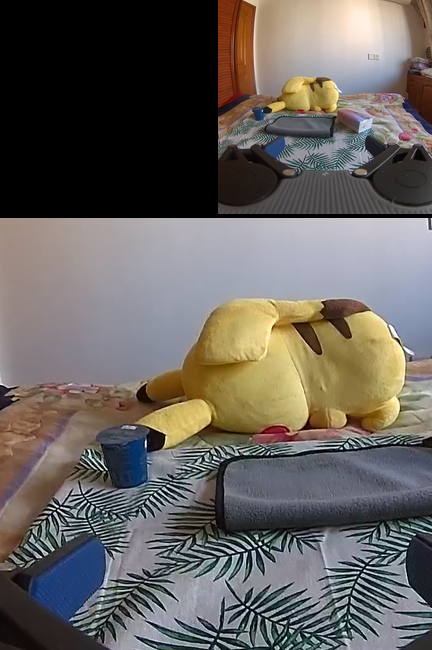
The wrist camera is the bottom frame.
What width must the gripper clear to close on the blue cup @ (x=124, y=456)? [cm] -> 5.6cm
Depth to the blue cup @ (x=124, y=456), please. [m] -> 0.546m
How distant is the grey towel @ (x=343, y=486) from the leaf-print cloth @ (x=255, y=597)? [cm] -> 19.8cm
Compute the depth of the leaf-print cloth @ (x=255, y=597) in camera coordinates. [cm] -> 36.5cm
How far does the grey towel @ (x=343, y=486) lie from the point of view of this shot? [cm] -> 52.1cm
